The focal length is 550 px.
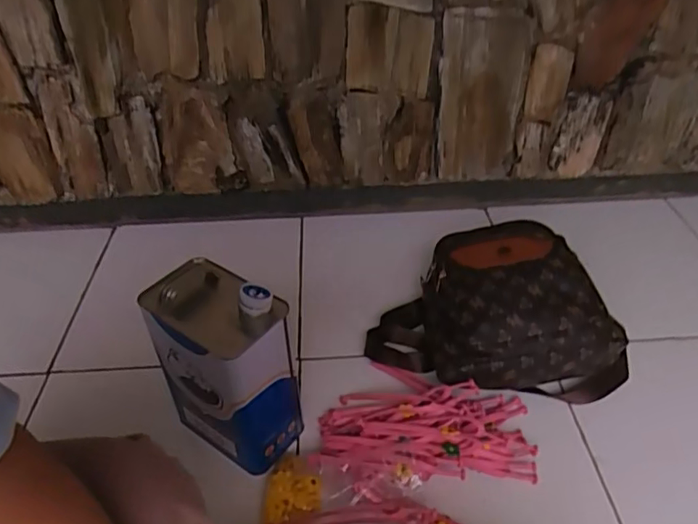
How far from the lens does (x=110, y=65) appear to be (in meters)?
0.937

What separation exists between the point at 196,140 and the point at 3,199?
401 mm

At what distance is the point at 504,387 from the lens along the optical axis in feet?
2.554

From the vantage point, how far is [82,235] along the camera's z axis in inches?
41.93

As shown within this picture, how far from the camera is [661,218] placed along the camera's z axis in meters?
1.110

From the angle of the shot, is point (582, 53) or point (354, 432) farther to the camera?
point (582, 53)

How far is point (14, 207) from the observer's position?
3.543 ft

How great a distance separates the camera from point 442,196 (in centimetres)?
112.7

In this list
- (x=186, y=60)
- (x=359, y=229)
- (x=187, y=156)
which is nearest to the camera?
(x=186, y=60)

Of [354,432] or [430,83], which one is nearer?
[354,432]

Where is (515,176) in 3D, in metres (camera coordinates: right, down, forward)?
(0.339, -0.174, 1.122)

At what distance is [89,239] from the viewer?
1.054 meters

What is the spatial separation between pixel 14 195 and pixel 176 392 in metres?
0.623

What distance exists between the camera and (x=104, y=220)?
1.100 meters

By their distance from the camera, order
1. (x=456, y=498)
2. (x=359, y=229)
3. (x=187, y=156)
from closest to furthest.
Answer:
(x=456, y=498) → (x=187, y=156) → (x=359, y=229)

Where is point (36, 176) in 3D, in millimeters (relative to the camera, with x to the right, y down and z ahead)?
(-596, -163, 1050)

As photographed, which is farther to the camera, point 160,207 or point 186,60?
point 160,207

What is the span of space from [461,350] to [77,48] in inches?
31.26

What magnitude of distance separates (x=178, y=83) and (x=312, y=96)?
236mm

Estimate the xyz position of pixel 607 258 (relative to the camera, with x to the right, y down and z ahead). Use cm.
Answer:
(51.9, -0.8, 110.5)

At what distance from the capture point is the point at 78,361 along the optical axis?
0.874m

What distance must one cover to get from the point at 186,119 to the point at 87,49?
189 mm

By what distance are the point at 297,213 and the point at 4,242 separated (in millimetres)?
562
